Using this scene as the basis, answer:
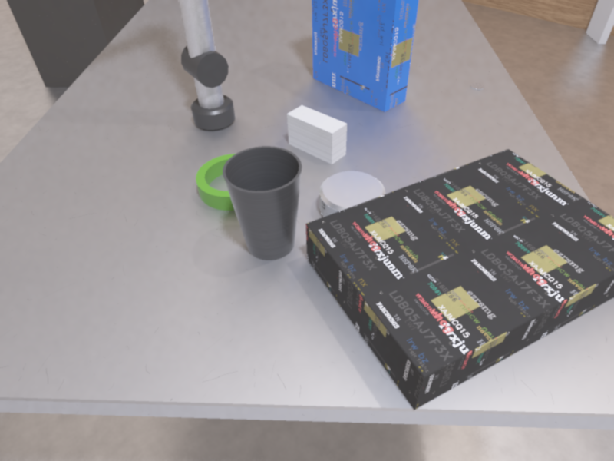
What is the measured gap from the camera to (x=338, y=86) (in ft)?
2.784

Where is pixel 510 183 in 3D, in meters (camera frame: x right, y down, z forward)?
(0.245, -0.057, 0.543)

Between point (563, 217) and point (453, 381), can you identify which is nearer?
point (453, 381)

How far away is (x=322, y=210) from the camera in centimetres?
58.6

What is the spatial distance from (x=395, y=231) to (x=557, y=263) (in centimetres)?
16.1

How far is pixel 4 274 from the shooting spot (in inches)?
21.18

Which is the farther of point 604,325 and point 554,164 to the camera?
point 554,164

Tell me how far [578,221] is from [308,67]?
2.039 ft

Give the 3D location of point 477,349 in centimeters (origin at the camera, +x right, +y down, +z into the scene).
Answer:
(14.4, 10.1, 38.3)

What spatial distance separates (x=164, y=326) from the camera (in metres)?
0.478

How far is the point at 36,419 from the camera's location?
105.6cm

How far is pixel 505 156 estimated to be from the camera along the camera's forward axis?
22.99 inches

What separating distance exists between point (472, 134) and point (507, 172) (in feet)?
0.639

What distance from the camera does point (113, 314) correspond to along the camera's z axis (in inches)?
19.35

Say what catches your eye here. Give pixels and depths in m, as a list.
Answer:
- cup (265, 208): 0.473 m
- box (463, 269): 0.447 m
- block (317, 134): 0.667 m

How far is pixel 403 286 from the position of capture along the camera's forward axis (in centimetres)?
43.4

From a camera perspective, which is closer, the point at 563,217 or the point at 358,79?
the point at 563,217

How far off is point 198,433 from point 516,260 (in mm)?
845
